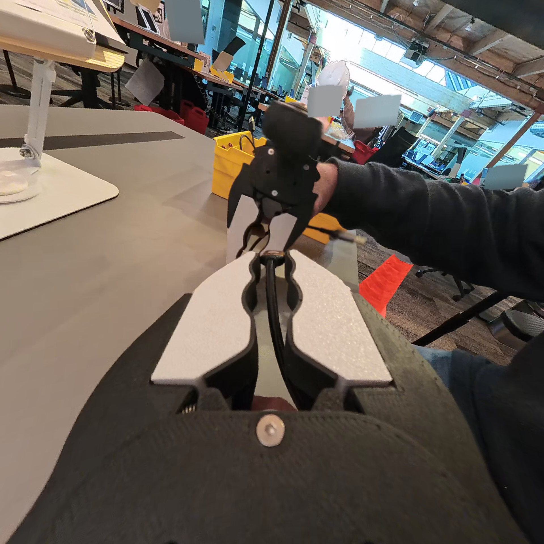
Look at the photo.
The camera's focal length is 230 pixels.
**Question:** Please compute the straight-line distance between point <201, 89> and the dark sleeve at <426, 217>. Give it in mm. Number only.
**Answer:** 3577

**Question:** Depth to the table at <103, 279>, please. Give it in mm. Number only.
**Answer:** 236

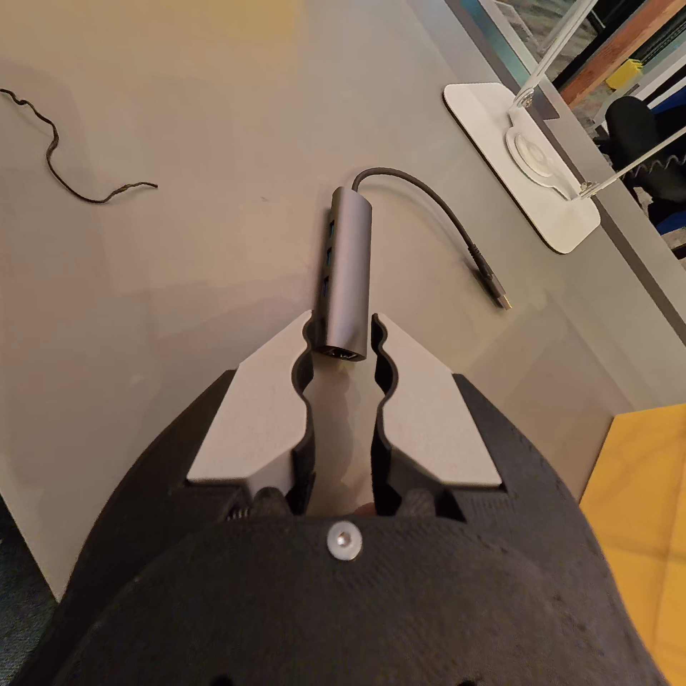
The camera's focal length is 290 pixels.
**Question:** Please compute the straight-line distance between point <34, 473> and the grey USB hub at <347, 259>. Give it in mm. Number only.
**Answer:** 157

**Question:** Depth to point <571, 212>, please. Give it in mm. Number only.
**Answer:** 344

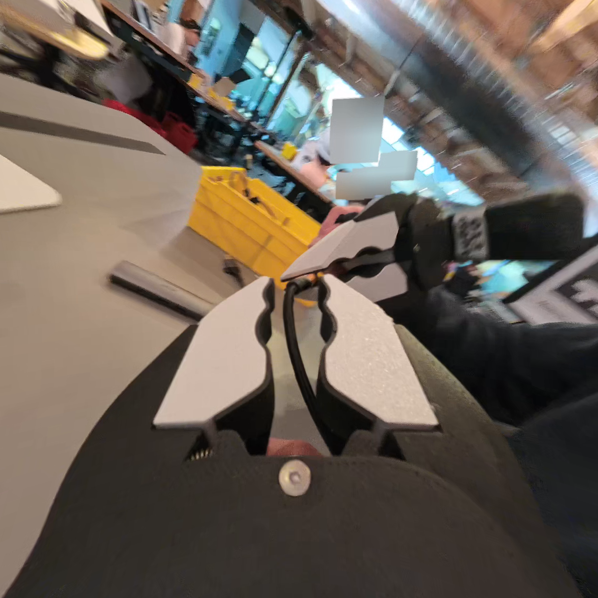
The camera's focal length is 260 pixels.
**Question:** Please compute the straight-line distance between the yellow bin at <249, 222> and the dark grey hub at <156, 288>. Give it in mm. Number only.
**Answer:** 197

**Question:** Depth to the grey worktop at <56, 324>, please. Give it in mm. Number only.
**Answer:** 202

